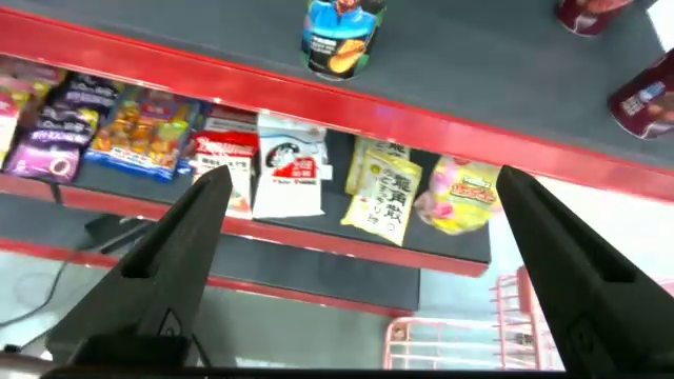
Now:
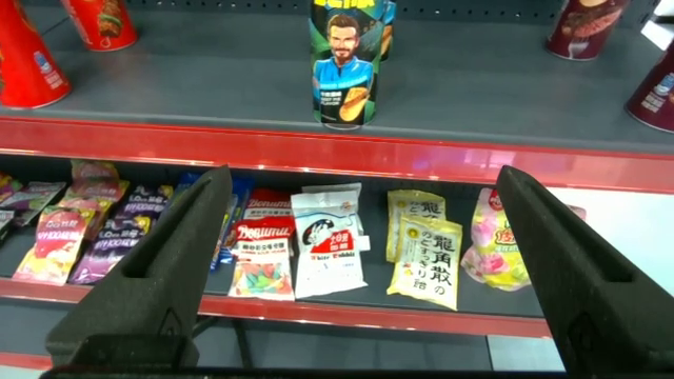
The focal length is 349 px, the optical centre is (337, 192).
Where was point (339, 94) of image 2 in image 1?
[334, 43]
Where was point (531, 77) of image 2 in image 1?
[531, 46]
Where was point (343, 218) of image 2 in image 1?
[309, 144]
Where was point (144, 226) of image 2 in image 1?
[91, 122]
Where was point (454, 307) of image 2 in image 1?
[400, 244]
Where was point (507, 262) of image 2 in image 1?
[455, 211]
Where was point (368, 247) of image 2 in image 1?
[329, 177]
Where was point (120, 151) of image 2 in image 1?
[66, 57]
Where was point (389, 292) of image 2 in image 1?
[343, 222]
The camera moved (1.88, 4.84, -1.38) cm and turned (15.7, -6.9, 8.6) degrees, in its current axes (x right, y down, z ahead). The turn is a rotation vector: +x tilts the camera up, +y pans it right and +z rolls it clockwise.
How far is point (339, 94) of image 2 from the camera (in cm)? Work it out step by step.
In image 1: (334, 43)
Lens distortion: small
Corrected for the turn = (334, 43) rotated by (-15.7, 6.9, -8.6) degrees = (361, 145)
Parallax in y = 145 − 94 = 51 px
Pixels from centre = 145 − 192 = -47 px
Depth = (focal length × move down − pixels from centre × move ahead) / parallax = (349 × 4.84 − (-47) × (-1.38)) / 51 = (1689.16 − 64.86) / 51 = 1624.3 / 51 = 31.8 cm
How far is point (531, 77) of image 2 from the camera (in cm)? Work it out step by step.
In image 1: (531, 46)
Lens distortion: small
Corrected for the turn = (531, 46) rotated by (-15.7, 6.9, -8.6) degrees = (553, 113)
Parallax in y = 113 − 77 = 36 px
Pixels from centre = 113 − 192 = -79 px
Depth = (focal length × move down − pixels from centre × move ahead) / parallax = (349 × 4.84 − (-79) × (-1.38)) / 36 = (1689.16 − 109.02) / 36 = 1580.14 / 36 = 43.9 cm
